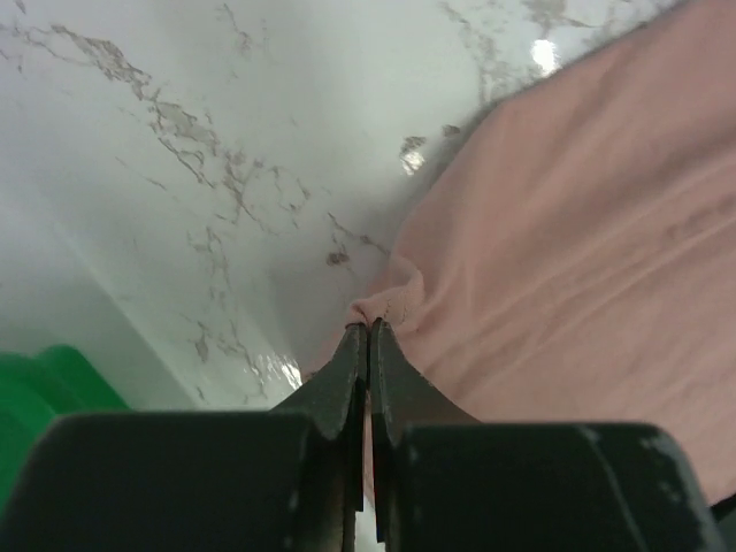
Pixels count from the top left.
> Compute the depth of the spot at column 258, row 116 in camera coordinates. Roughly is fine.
It's 7 inches away.
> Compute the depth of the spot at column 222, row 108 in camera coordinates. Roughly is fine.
It's 7 inches away.
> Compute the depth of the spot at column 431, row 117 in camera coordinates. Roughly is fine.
It's 8 inches away.
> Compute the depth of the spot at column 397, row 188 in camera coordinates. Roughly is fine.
It's 8 inches away.
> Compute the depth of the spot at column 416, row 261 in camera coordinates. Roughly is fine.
It's 8 inches away.
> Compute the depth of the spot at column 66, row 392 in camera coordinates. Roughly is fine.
It's 5 inches away.
